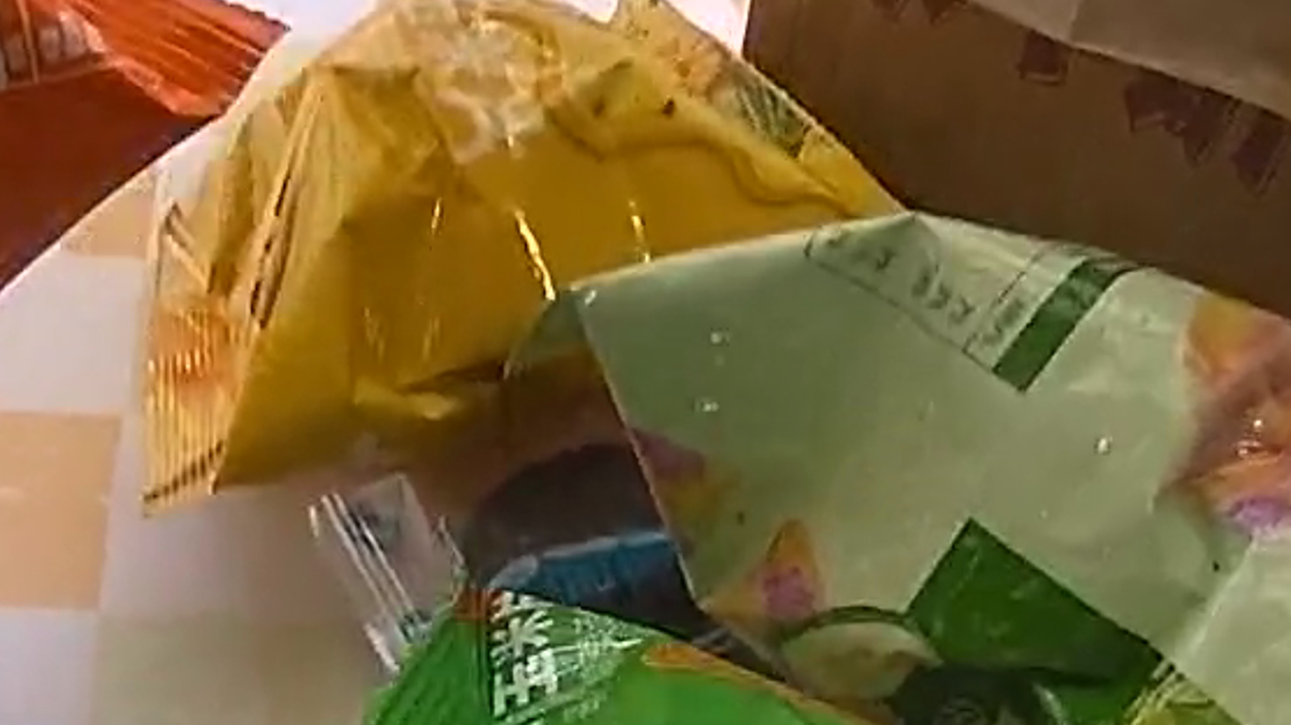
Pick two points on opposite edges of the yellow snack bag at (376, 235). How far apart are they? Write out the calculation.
Actual size ≈ 11.4 cm
Opposite edges: (147, 353), (733, 54)
Size in pixels = √((733 − 147)² + (353 − 54)²) = 658 px
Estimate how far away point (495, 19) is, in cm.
28.9
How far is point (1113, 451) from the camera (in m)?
0.198
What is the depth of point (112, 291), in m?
0.358
